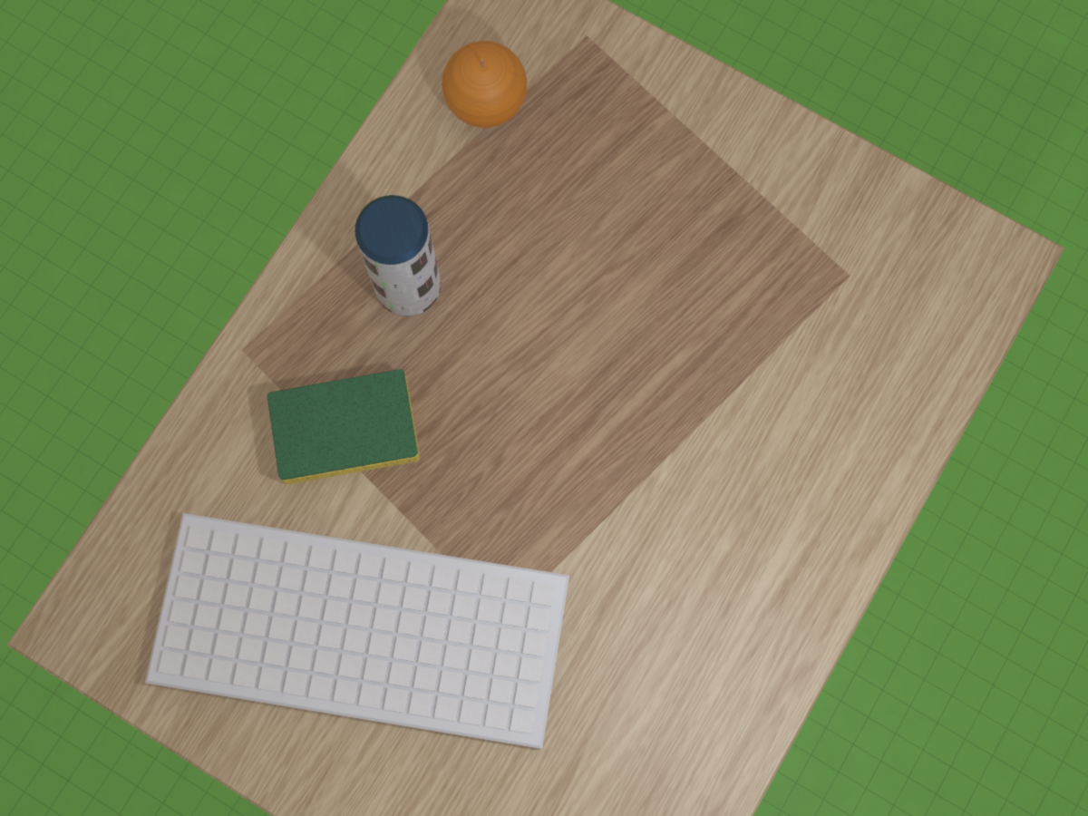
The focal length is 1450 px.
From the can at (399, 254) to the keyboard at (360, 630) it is 28.4 centimeters.
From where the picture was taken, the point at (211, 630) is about 109.1 centimeters away.
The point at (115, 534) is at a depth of 112.2 centimeters.
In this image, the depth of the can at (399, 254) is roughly 103.3 centimeters.
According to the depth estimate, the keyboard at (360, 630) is 108.8 centimeters from the camera.
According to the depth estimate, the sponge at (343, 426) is 111.6 centimeters from the camera.
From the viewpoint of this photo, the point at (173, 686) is 108.3 centimeters away.
